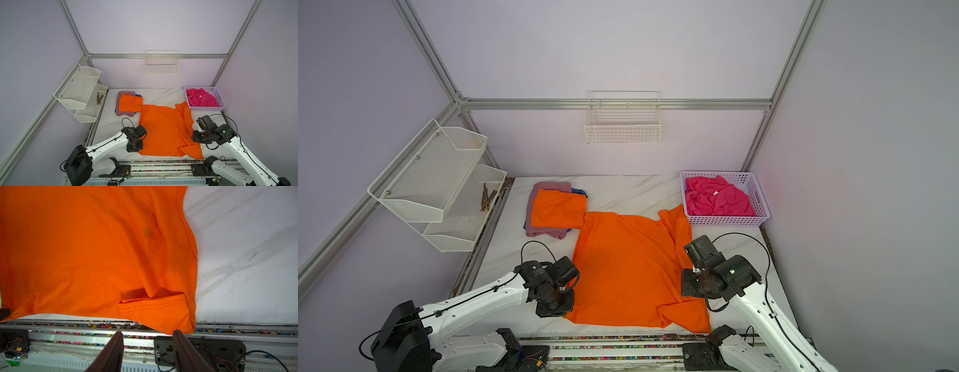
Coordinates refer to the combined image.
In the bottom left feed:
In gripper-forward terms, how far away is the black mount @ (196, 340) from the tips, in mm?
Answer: 99 mm
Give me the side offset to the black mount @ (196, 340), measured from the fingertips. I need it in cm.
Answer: Right by 11.5 cm
